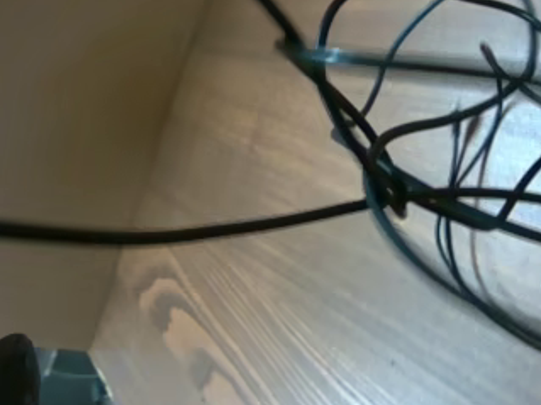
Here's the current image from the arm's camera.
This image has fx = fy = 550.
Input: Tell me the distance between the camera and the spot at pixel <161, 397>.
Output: roughly 712 mm
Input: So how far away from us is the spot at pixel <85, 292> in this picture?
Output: roughly 890 mm
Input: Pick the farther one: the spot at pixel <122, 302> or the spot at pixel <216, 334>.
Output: the spot at pixel <122, 302>
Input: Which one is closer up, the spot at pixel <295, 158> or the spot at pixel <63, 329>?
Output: the spot at pixel <295, 158>
